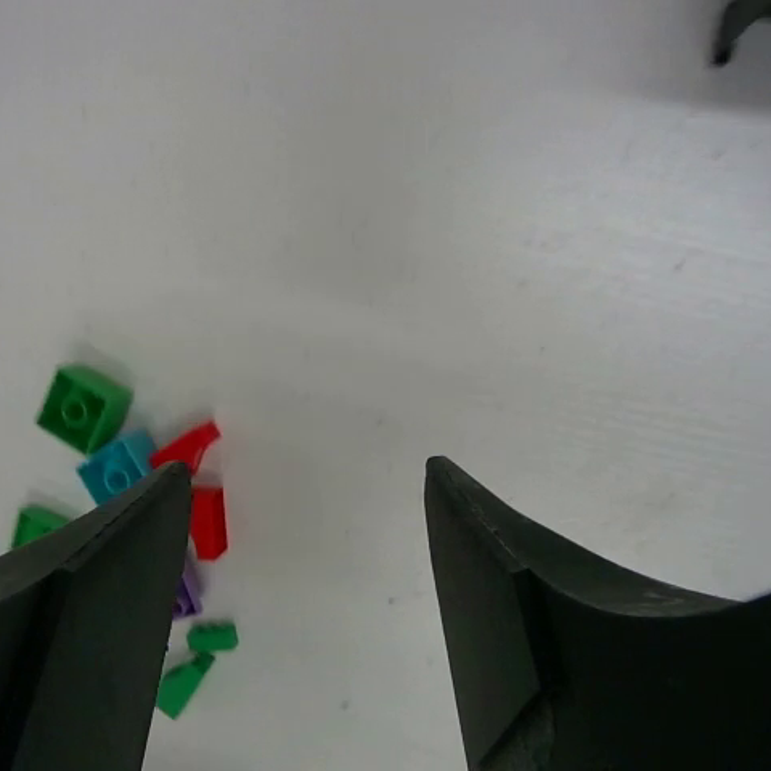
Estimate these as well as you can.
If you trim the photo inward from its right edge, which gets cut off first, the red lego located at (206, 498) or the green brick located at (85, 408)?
The red lego.
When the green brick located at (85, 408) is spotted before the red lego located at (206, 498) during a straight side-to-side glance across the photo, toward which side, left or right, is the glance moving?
Right.
